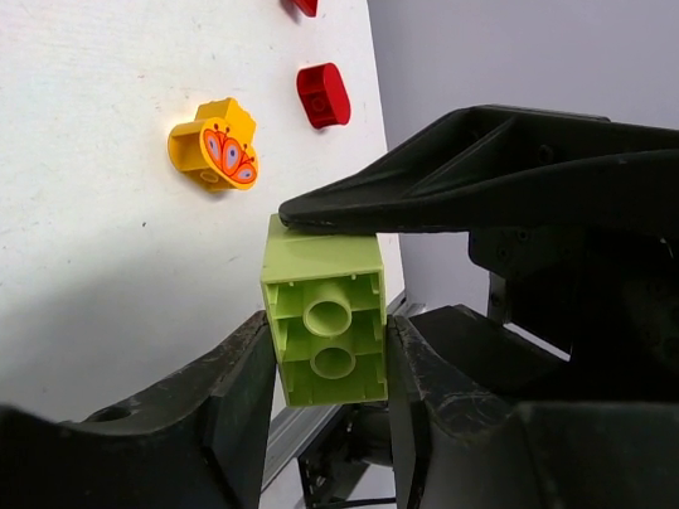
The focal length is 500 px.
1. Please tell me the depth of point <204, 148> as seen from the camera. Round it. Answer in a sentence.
The distance between the lens and point <204, 148> is 34 centimeters.
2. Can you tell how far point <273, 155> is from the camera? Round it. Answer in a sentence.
In camera coordinates, point <273, 155> has a depth of 46 centimeters.
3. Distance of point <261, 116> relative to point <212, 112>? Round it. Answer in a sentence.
The direct distance between point <212, 112> and point <261, 116> works out to 8 centimeters.
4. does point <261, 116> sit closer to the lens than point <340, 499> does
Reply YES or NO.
YES
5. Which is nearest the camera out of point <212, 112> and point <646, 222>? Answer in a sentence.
Between point <212, 112> and point <646, 222>, the one more in the foreground is point <646, 222>.
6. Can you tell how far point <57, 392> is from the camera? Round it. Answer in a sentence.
The estimated depth of point <57, 392> from the camera is 28 centimeters.
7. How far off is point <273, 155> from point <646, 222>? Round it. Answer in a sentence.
A straight line from point <646, 222> to point <273, 155> would be 38 centimeters long.
